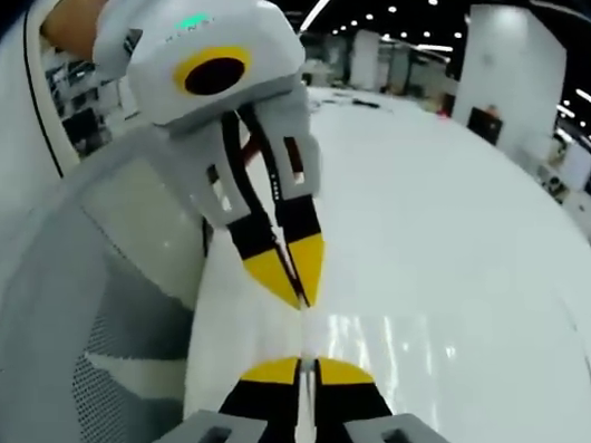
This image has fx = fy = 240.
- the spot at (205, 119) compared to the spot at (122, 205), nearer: spot at (205, 119)
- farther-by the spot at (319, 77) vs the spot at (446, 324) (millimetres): 3418
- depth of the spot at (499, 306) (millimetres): 205
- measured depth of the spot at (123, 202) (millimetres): 233
